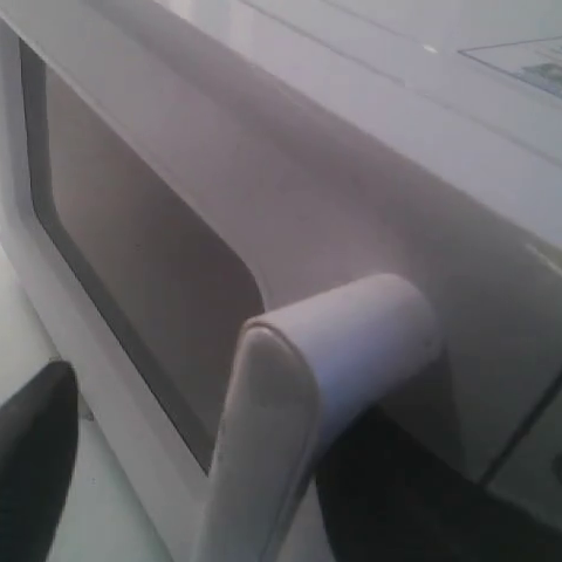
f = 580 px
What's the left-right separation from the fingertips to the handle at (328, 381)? 0.7 in to the right to line up with the handle at (328, 381).
